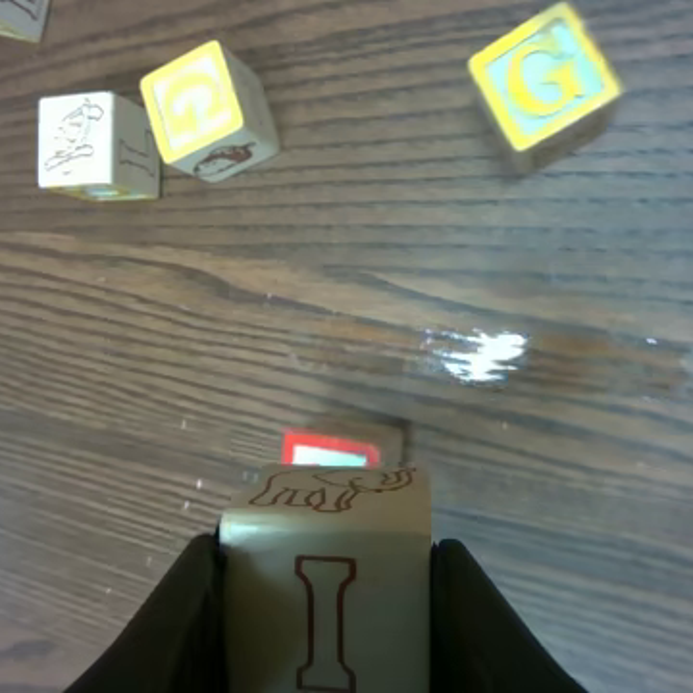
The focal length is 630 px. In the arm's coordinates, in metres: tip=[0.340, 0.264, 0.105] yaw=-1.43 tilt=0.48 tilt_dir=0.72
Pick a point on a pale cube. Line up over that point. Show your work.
Pale cube: pixel (324, 576)
Going straight down, the gripper lands at: (347, 573)
Error right in the image ≈ 0.000 m
Error up in the image ≈ 0.004 m
Image right, in the arm's axes = (cos(yaw), sin(yaw)) = (cos(-1.43), sin(-1.43)) = (0.140, -0.990)
Image up, in the arm's axes = (-sin(yaw), cos(yaw)) = (0.990, 0.140)
Move = error right × image right + error up × image up = 0.000 × (0.140, -0.990) + 0.004 × (0.990, 0.140) = (0.004, 0.001) m
Target = tip + move = (0.340, 0.264) + (0.004, 0.001) = (0.344, 0.265) m
Length of the move = √(0.004² + 0.001²) = 0.004 m
Lined up before moving (within 0.02 m)? 0.004 < 0.02, so yes
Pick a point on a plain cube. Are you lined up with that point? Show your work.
Plain cube: pixel (95, 143)
Going straight down, the gripper lands at: (347, 573)
Error right in the image ≈ -0.113 m
Error up in the image ≈ 0.097 m
Image right, in the arm's axes = (cos(yaw), sin(yaw)) = (cos(-1.43), sin(-1.43)) = (0.140, -0.990)
Image up, in the arm's axes = (-sin(yaw), cos(yaw)) = (0.990, 0.140)
Move = error right × image right + error up × image up = -0.113 × (0.140, -0.990) + 0.097 × (0.990, 0.140) = (0.080, 0.125) m
Target = tip + move = (0.340, 0.264) + (0.080, 0.125) = (0.420, 0.389) m
Length of the move = √(0.080² + 0.125²) = 0.148 m
Lined up (within 0.02 m)? 0.148 ≥ 0.02, so no
